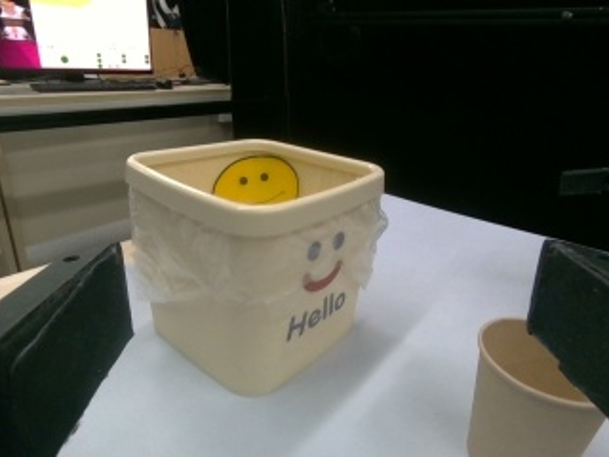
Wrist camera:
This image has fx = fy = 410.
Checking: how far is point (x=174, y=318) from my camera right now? Approx. 31.2 centimetres
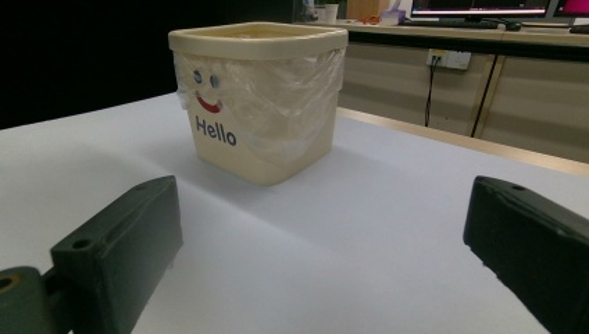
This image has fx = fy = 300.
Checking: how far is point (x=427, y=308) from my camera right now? Approx. 19.2 centimetres
